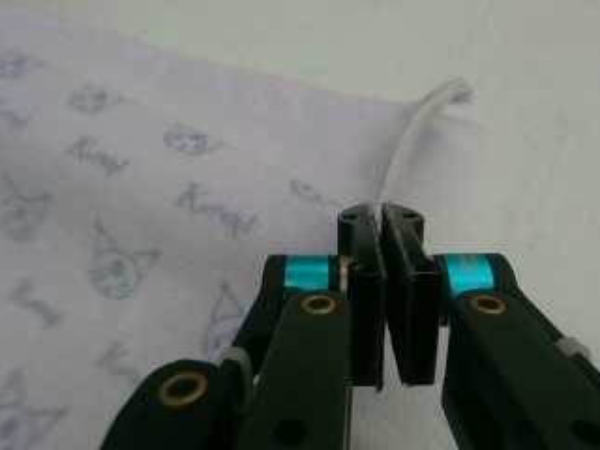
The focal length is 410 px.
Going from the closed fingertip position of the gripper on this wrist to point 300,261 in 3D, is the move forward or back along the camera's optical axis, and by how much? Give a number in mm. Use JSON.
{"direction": "back", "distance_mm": 25}

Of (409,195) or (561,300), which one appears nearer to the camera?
(561,300)

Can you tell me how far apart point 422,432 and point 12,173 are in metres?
0.192

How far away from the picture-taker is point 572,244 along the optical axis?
14.7 cm

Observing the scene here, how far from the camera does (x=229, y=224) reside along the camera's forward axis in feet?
0.513

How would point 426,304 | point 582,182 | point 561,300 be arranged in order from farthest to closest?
point 582,182 > point 561,300 > point 426,304

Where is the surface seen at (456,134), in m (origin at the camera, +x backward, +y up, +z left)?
(-0.188, 0.043, -0.075)

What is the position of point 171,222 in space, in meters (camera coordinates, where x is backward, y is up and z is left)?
(-0.159, 0.001, 0.048)

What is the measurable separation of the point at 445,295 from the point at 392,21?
0.226 meters

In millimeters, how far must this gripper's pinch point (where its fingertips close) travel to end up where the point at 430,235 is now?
59

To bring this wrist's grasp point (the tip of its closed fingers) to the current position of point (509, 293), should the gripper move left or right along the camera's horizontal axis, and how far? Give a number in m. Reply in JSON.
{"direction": "right", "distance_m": 0.021}

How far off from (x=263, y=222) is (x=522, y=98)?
0.146 m

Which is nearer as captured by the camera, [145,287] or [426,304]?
[426,304]

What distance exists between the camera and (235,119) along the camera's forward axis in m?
0.217

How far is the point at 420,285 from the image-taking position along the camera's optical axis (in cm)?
7.7

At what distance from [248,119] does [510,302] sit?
0.575 ft

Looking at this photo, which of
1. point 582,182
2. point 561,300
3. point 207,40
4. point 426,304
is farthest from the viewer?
point 207,40

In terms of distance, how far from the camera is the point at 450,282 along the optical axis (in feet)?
0.255

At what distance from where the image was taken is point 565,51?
212 millimetres

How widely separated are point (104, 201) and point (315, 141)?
0.096 metres

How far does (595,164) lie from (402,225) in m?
0.132

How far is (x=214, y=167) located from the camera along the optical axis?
17.3 centimetres

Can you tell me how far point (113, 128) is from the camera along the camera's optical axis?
0.184 m

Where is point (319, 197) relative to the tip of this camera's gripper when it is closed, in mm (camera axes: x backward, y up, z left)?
(-54, 17, 10)

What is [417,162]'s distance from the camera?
18.2 cm

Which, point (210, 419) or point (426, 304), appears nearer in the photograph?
point (210, 419)

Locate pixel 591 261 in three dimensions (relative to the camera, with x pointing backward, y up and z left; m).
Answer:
(-0.142, -0.014, -0.108)
